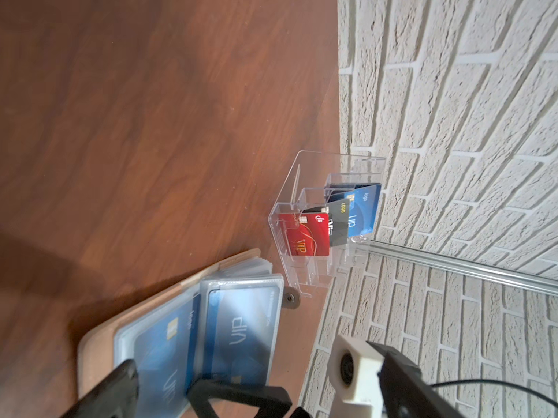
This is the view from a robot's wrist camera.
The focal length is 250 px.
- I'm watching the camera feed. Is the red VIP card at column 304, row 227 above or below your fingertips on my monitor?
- above
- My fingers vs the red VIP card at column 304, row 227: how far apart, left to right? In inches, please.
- right 2.0 in
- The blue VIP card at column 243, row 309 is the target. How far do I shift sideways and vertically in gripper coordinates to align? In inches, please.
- left 0.5 in, down 1.8 in
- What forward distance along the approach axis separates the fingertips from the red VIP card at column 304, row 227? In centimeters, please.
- approximately 19.1 cm
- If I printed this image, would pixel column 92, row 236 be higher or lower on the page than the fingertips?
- higher
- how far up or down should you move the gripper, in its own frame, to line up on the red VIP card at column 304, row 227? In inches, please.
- down 1.7 in
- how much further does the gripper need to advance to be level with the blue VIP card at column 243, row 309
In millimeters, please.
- approximately 74 mm
